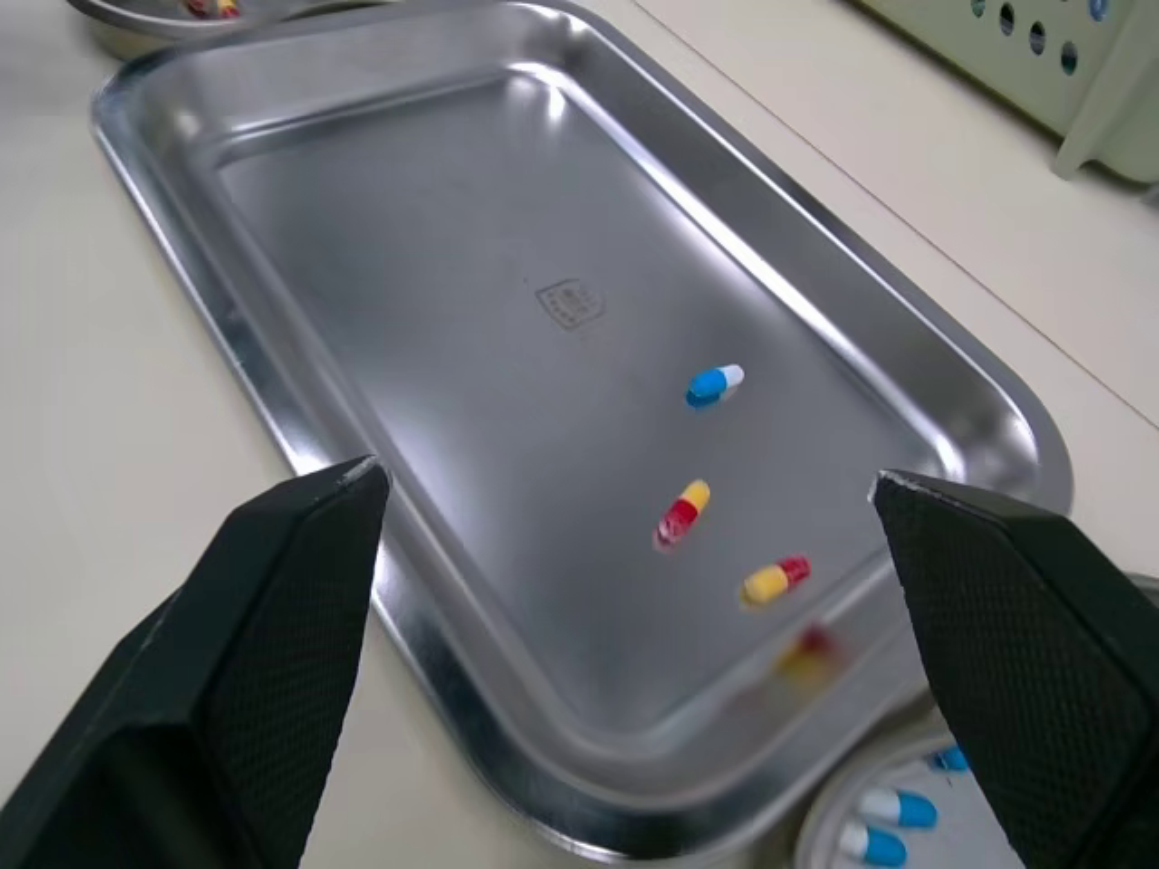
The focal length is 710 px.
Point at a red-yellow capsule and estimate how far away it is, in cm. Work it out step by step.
Position in the image: (690, 506)
Endpoints: (657, 547), (705, 483)
Span in pixels = sqrt((705 - 657)**2 + (547 - 483)**2) = 80 px
Physical span ~ 2.4 cm
Depth = focal length * physical span / span in pixels = 710 * 2.4 / 80 = 21.3 cm
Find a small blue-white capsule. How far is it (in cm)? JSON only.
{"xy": [862, 842], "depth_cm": 16.2}
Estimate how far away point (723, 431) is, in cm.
23.4
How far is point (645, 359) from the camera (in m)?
0.245
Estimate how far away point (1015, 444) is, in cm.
22.4
